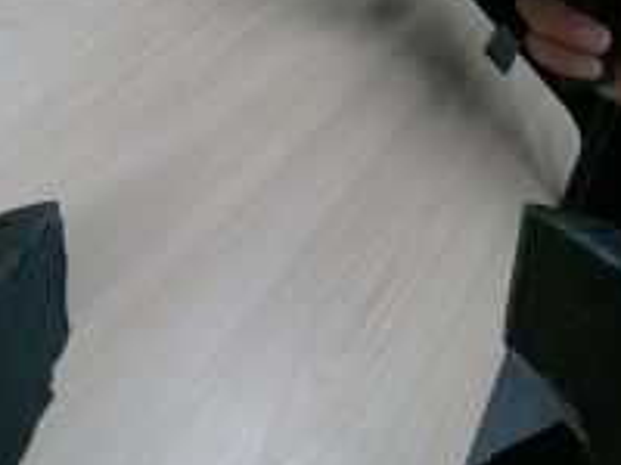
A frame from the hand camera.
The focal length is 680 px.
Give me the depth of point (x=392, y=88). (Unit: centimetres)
Point (x=392, y=88) sits about 35.1 cm away.
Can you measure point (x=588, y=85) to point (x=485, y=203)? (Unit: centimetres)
About 7.4 cm.
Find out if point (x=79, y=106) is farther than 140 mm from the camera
Yes.
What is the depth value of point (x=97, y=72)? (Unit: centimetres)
Estimated at 23.7 cm.
